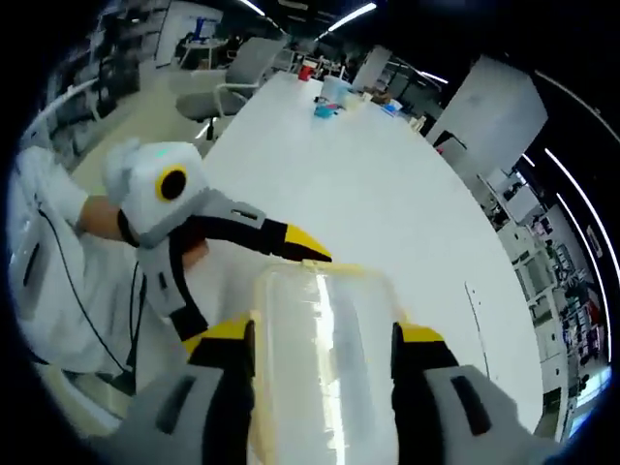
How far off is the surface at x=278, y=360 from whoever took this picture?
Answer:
around 17.4 cm
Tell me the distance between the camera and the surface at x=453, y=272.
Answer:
around 38.0 cm
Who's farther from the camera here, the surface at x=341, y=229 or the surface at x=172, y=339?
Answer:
the surface at x=341, y=229
